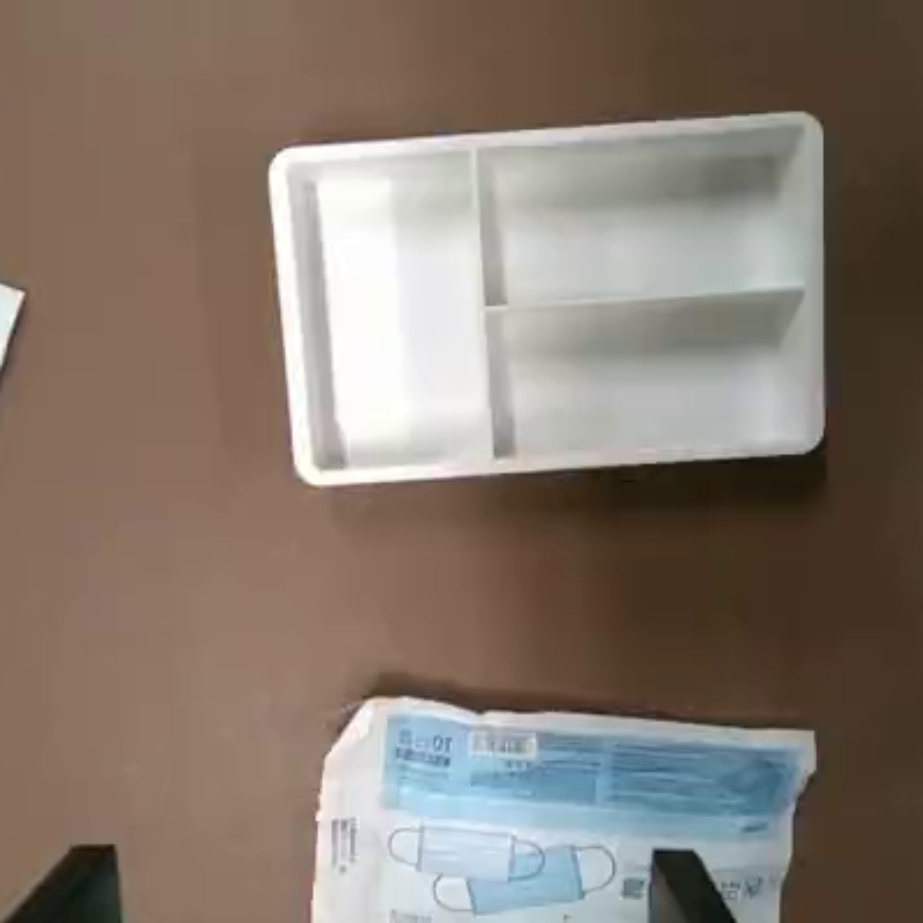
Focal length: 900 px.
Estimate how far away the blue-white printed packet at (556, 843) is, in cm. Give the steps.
True size ≈ 23.8 cm
Edge pixels: (319, 825), (786, 862)
Size in pixels = √((786 − 319)² + (862 − 825)²) = 468 px
Distance from the camera = focal length × true size ÷ size in pixels = 900 × 23.8 ÷ 468 = 45.8 cm
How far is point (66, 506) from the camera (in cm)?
43.7
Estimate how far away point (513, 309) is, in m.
0.410
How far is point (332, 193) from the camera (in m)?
0.412
